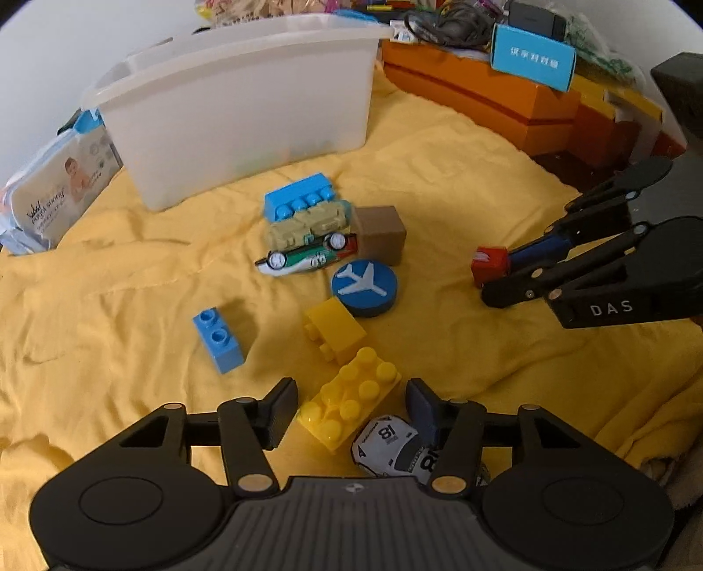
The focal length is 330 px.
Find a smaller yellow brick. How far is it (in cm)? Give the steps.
Location: (334, 327)
Edges: (317, 345), (353, 317)
Span in the image = sqrt((353 - 317)^2 + (345 - 317)^2) = 46 px
Physical span: about 2.6 cm
Depth = focal length * physical span / span in the image = 330 * 2.6 / 46 = 18.7 cm
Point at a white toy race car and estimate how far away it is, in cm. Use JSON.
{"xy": [393, 446], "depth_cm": 12.9}
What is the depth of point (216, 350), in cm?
15.9
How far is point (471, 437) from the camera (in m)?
0.078
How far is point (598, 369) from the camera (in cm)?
16.0
